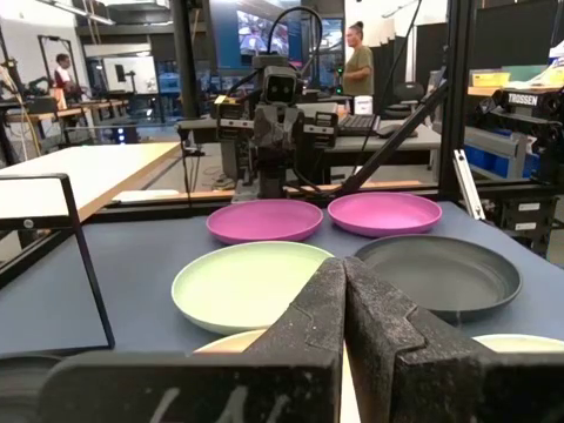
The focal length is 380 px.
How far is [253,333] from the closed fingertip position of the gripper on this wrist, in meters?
0.262

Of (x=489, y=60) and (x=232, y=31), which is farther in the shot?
(x=489, y=60)

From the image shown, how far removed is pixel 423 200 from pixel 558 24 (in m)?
2.457

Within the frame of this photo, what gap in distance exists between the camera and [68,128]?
3.868 m

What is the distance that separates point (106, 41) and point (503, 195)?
4681 millimetres

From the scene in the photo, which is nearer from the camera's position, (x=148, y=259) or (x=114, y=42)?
(x=148, y=259)

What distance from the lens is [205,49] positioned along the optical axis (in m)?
1.108

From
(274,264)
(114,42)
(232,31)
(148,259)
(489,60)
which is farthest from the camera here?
(114,42)

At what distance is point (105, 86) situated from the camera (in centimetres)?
434.4

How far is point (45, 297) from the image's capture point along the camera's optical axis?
0.492 m

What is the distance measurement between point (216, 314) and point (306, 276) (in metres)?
0.120

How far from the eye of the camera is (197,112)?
113.0cm

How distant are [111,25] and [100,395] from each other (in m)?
5.030

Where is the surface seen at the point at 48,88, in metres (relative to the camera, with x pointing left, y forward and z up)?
(2.263, 3.858, 1.196)

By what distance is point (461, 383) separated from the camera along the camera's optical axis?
0.039 metres

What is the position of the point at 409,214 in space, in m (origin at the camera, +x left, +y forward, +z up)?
(-0.229, 0.667, -0.005)

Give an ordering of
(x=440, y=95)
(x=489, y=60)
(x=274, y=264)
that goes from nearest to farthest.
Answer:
(x=274, y=264) < (x=440, y=95) < (x=489, y=60)

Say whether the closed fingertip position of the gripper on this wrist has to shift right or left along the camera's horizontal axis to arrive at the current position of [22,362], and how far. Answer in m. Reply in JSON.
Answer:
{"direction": "left", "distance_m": 0.241}

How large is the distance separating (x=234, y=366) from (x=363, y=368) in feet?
0.166

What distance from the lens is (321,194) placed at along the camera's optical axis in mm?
764

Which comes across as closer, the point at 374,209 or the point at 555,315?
the point at 555,315

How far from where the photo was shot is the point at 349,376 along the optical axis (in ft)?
0.976

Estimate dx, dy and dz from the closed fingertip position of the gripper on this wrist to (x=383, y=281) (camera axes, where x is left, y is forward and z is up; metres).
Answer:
(-0.006, -0.022, 0.004)

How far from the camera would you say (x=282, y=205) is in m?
0.713

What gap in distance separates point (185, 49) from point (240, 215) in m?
0.629

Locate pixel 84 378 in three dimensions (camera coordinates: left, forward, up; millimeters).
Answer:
(18, 36, -15)

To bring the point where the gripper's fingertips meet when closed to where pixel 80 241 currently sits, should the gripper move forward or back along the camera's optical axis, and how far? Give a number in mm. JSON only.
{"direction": "forward", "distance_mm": 229}
